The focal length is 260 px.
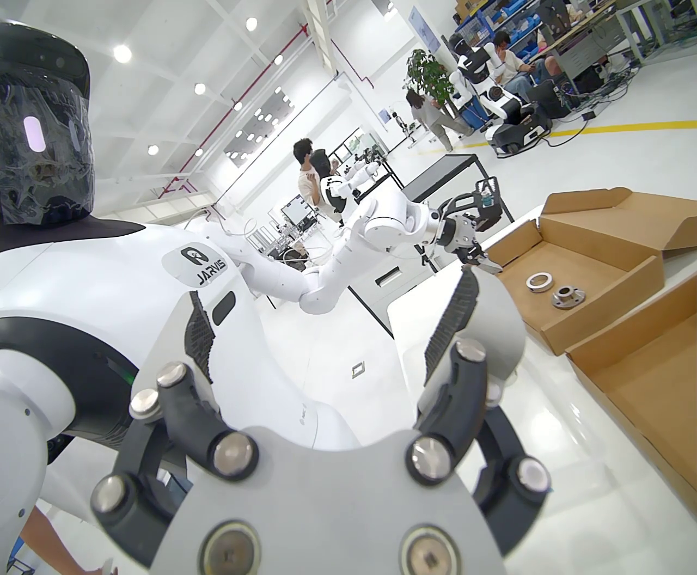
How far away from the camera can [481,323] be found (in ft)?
0.253

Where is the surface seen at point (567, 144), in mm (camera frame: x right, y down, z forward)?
(2345, -1380, 2481)

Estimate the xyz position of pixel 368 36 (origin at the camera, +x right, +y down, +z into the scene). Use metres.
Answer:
(0.578, -4.434, 4.559)

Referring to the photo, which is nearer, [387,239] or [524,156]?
[387,239]

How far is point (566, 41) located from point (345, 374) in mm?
4434

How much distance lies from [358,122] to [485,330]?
6213 millimetres

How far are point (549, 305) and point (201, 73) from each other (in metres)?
5.659

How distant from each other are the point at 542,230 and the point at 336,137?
570.5 cm

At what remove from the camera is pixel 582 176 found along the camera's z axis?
1.944 metres

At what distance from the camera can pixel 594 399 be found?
344 mm

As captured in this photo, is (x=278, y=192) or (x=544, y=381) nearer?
(x=544, y=381)

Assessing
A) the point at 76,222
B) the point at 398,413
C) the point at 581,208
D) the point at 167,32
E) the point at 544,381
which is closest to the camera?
the point at 76,222

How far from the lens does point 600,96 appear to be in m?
2.659

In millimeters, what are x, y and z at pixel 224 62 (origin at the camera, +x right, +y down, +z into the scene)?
(-1917, -3718, 4314)

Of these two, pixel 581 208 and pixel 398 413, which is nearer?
pixel 581 208

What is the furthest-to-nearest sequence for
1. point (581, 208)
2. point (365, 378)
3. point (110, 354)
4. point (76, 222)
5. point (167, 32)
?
point (167, 32) > point (365, 378) > point (581, 208) > point (76, 222) > point (110, 354)

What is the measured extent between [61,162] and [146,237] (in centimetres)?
12.2

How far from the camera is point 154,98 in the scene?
3.905m

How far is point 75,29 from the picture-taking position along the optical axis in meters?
2.333

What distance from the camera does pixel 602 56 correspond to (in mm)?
2623

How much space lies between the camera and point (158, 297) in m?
0.277

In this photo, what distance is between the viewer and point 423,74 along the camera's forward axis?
12.976 feet

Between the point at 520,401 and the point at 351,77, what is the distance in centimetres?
619.1
